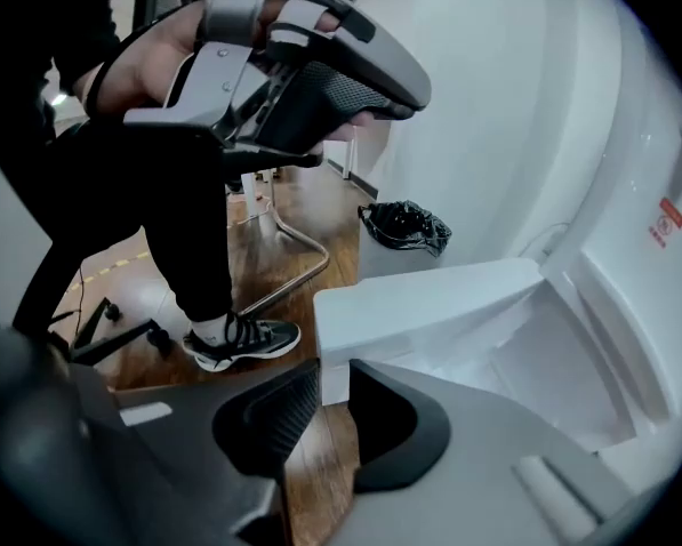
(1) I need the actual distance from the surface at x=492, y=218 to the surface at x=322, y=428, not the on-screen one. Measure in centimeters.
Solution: 66 cm
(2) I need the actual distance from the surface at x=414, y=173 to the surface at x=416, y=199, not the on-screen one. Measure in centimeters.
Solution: 10 cm
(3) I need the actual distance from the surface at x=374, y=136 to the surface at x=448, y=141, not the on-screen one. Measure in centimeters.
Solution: 105 cm
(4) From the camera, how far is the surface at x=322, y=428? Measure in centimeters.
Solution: 33 cm
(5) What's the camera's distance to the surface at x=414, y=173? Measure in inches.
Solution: 23 in
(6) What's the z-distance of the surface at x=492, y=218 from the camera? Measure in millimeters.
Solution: 333 mm
